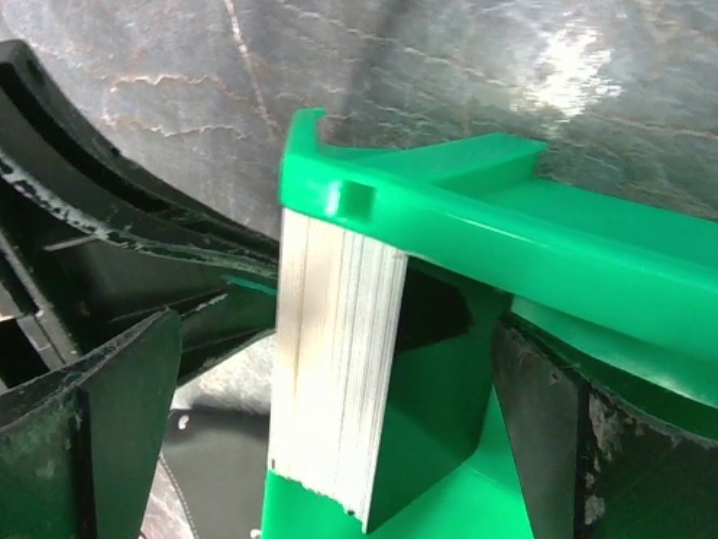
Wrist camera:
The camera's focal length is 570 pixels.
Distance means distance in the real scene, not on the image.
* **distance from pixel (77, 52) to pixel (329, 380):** 8.8 in
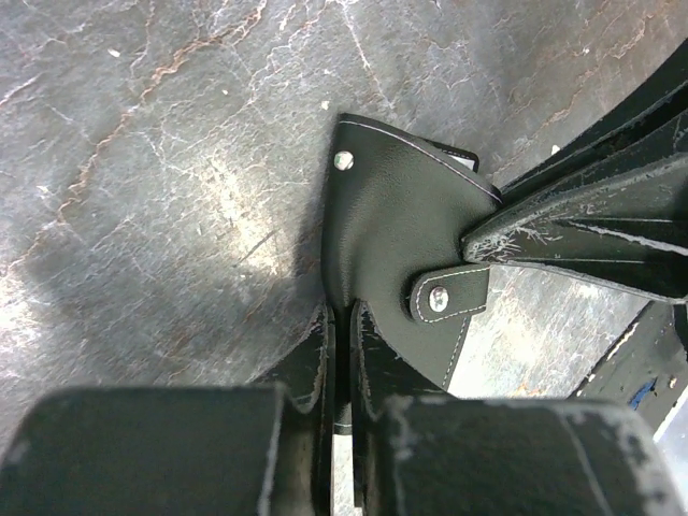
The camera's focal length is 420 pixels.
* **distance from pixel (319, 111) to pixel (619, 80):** 7.9 in
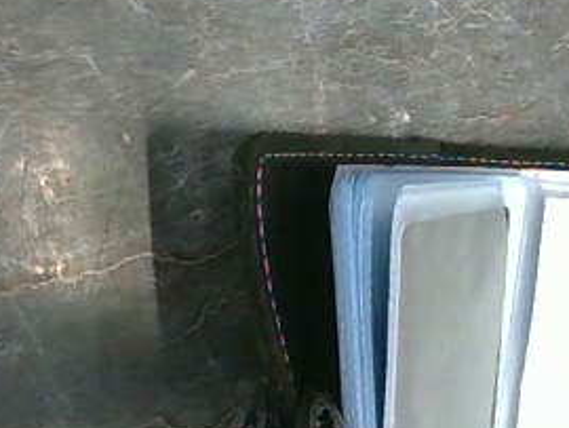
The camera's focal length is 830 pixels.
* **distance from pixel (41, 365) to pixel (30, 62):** 1.8 in
